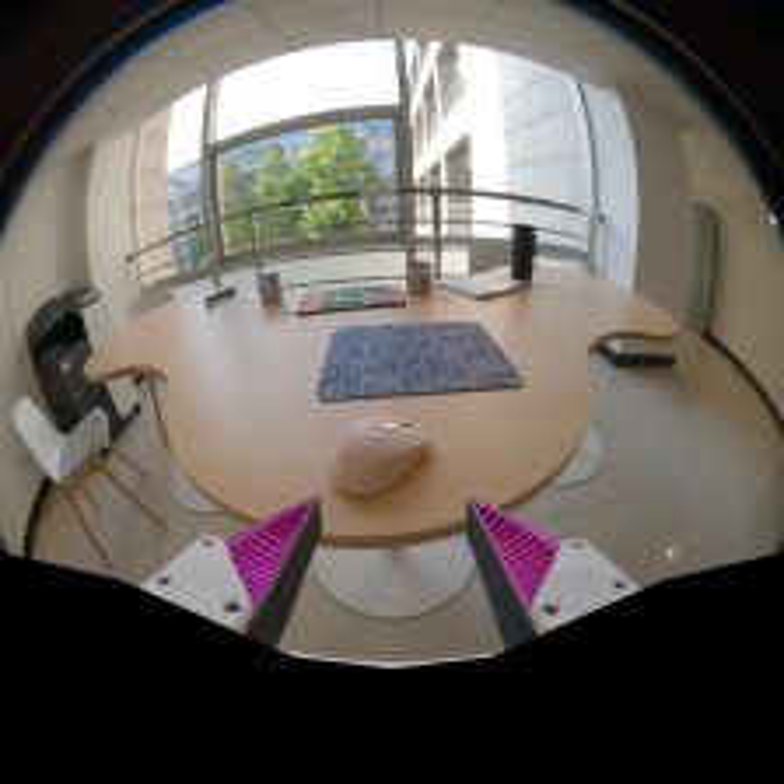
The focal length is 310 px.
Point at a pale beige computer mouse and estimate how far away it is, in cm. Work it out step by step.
Position in the image: (372, 453)
Edges: (340, 487), (407, 420)
Size in the image = √((407 - 340)² + (487 - 420)²) = 95 px
Physical size ≈ 9.5 cm
Depth = focal length × physical size / size in the image = 310 × 9.5 / 95 = 31.0 cm
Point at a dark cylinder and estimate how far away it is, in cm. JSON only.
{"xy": [523, 239], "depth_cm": 89.5}
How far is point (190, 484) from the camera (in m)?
1.22
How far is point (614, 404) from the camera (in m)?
1.58
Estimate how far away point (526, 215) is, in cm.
196.6
